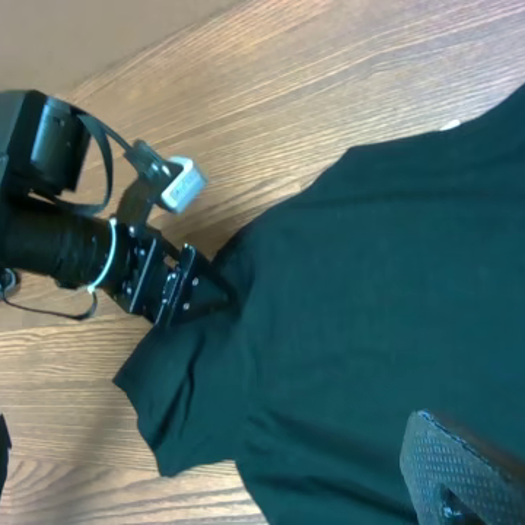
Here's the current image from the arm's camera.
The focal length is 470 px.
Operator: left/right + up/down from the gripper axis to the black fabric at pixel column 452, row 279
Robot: 19 cm to the right / 9 cm down
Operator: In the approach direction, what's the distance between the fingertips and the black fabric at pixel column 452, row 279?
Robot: 26 cm
